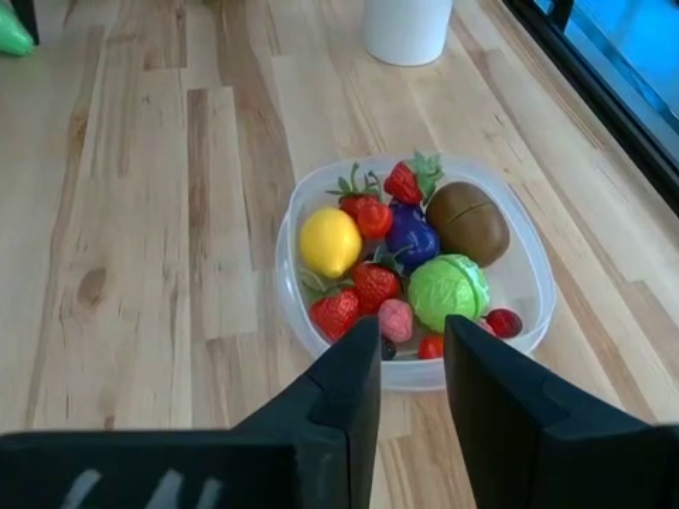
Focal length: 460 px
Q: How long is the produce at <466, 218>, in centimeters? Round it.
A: close to 6 centimeters
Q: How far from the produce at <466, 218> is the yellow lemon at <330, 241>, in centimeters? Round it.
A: About 9 centimeters apart.
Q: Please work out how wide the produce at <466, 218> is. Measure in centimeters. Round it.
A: 4 centimeters or so.
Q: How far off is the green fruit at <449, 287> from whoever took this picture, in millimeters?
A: Its depth is about 288 millimeters.
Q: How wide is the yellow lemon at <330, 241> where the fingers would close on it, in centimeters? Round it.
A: Approximately 4 centimeters.
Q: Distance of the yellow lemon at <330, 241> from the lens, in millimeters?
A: 304 millimeters from the camera.
